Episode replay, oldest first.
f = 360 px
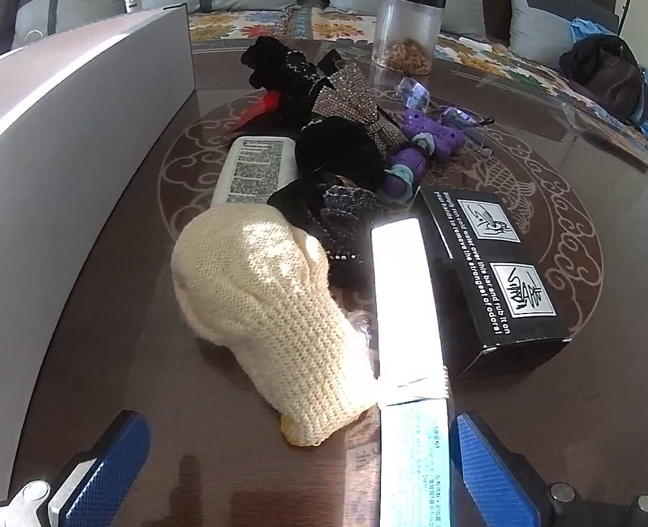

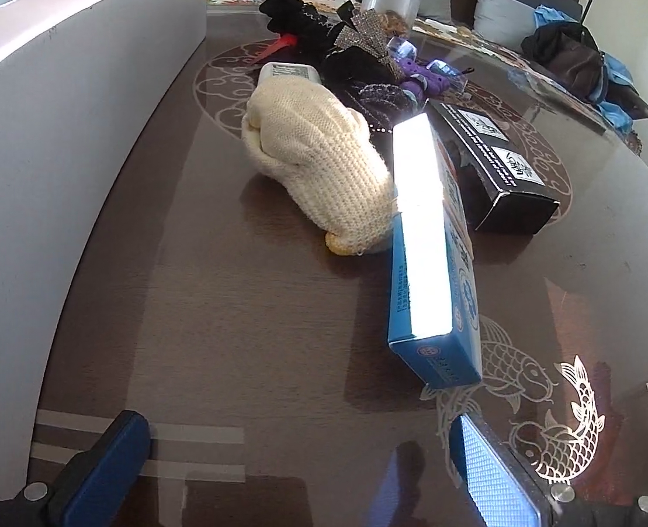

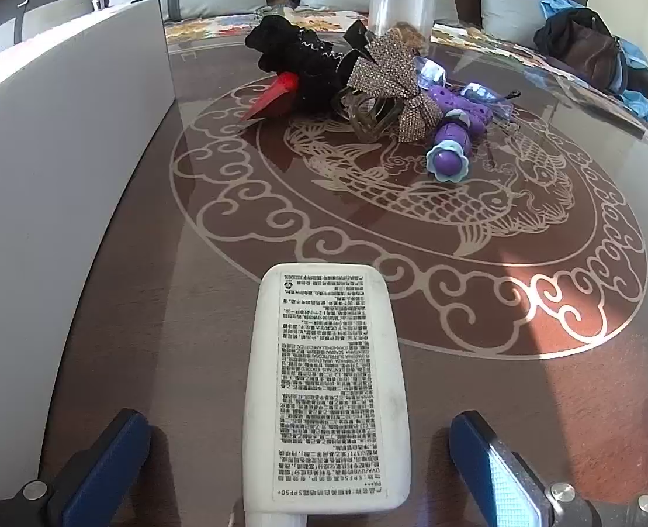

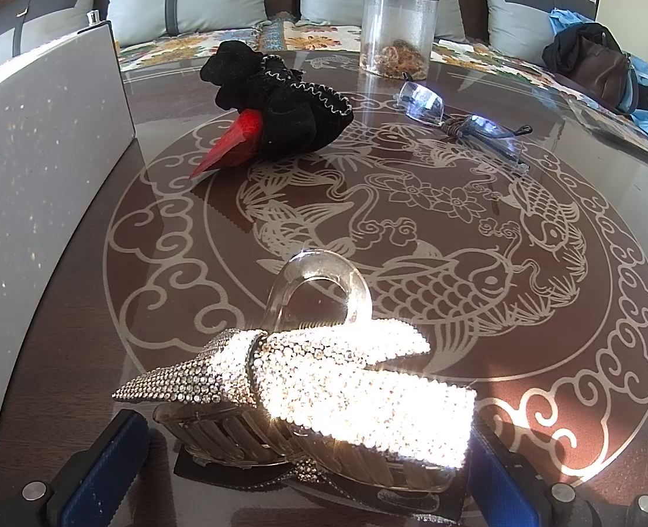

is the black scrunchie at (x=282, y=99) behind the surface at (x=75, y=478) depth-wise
Yes.
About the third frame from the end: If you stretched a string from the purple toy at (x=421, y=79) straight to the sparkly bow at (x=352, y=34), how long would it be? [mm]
85 mm
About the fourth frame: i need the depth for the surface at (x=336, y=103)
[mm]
Its depth is about 196 mm.
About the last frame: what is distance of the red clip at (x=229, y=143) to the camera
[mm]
I'd say 186 mm.
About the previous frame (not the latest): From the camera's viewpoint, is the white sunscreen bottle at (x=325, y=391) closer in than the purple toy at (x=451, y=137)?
Yes.
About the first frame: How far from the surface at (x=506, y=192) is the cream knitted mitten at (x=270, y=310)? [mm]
Around 228 mm.
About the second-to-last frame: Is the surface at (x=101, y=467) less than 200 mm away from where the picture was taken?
Yes.
